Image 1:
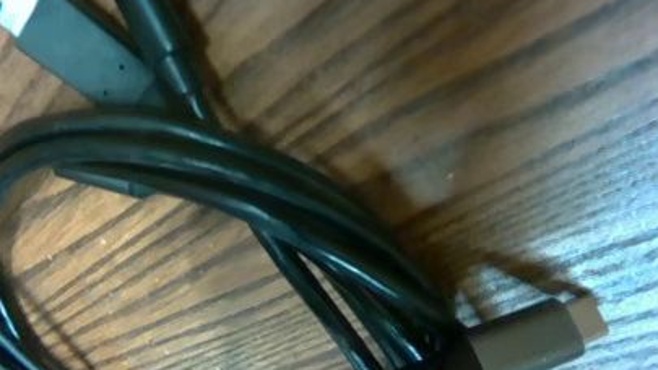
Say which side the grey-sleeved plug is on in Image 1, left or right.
right
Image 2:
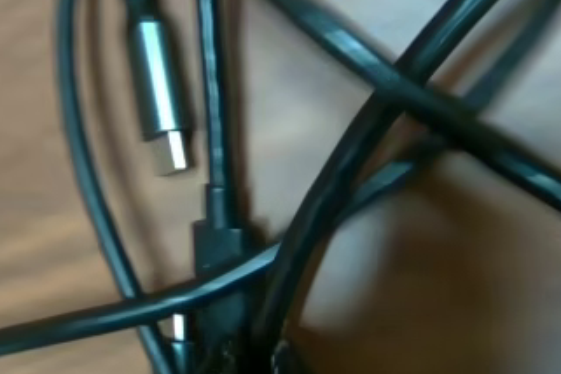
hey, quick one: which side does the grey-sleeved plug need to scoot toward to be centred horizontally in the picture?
right
